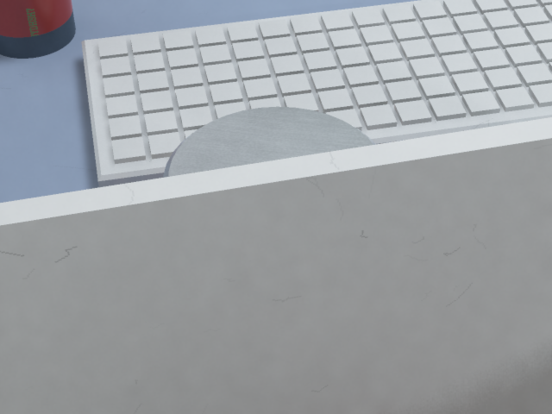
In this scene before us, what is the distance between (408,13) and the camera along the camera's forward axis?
67.8 centimetres

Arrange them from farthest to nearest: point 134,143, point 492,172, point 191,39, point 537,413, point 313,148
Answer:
point 191,39 → point 134,143 → point 313,148 → point 537,413 → point 492,172

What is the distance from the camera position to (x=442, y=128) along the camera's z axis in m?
0.599

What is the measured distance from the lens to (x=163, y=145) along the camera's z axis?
58.7 centimetres

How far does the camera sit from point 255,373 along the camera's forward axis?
292 mm

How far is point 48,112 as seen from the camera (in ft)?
2.093

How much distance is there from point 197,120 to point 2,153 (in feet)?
0.353

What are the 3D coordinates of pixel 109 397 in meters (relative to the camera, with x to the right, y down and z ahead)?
(-0.042, 0.048, 0.285)

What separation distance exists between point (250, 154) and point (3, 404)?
13.1 centimetres

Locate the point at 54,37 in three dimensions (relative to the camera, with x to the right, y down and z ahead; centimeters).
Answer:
(-13.2, -10.1, 67.7)

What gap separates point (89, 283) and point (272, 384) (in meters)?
0.063

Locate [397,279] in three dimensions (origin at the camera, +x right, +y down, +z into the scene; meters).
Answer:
(0.030, 0.018, 0.280)

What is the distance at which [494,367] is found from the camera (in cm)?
31.3

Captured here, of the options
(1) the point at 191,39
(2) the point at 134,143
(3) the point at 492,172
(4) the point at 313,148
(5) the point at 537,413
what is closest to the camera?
(3) the point at 492,172

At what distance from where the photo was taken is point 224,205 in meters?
0.252

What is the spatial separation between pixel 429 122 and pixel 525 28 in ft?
0.356

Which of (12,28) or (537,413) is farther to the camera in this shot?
(12,28)

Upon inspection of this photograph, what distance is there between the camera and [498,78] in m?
0.626

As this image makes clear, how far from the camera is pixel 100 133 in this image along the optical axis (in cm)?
60.0

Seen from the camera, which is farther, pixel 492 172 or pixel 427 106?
pixel 427 106

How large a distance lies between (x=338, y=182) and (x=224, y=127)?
5.39 inches

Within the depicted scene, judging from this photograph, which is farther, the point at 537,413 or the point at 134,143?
the point at 134,143

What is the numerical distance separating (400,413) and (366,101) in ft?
1.042
